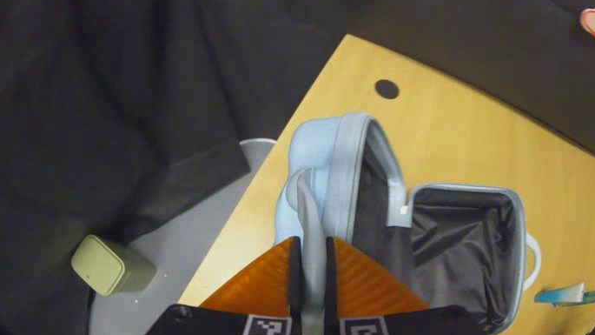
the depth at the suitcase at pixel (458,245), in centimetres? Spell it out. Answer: Thirty-eight centimetres.
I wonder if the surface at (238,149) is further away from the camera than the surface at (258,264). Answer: Yes.
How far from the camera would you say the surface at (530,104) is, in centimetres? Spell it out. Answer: Forty-eight centimetres.
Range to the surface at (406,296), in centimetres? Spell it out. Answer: Nine centimetres.
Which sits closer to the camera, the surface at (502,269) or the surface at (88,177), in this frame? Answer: The surface at (502,269).
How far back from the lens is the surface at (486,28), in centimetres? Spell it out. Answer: Thirty-seven centimetres.
